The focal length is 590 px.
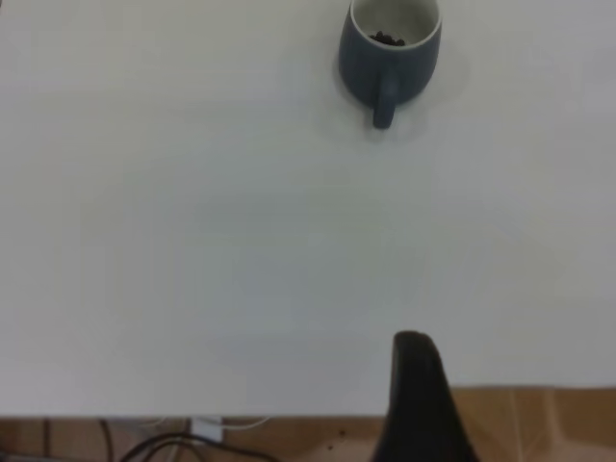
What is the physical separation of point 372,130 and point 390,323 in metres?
0.177

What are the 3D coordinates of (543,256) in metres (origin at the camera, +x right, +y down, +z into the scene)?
(0.190, 0.015, 0.494)

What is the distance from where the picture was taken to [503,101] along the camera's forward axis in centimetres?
54.5

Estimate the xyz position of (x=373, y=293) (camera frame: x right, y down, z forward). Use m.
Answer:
(0.049, 0.045, 0.482)

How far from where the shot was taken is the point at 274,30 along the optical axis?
570 mm

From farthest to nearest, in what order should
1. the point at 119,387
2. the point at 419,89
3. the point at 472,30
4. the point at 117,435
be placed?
1. the point at 117,435
2. the point at 472,30
3. the point at 419,89
4. the point at 119,387

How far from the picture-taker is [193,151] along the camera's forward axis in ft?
1.714

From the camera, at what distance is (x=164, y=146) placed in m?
0.524

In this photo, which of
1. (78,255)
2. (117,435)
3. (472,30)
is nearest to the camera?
(78,255)

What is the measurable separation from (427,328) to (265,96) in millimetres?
254

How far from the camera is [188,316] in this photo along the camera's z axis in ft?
1.553

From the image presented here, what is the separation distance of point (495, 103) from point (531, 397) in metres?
0.937

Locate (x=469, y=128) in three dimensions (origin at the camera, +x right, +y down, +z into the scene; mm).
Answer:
(140, -99, 535)

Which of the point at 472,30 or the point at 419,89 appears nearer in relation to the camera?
the point at 419,89

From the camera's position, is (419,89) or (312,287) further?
(419,89)

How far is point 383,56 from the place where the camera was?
47.8cm

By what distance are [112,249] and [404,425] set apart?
44.0 centimetres

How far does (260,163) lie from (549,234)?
25.4 centimetres

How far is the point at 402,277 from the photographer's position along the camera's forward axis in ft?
1.596

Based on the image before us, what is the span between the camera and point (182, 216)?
502 mm

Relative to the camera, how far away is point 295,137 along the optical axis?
1.737 feet

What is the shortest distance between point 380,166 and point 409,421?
17.36 inches

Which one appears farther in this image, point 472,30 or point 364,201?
point 472,30
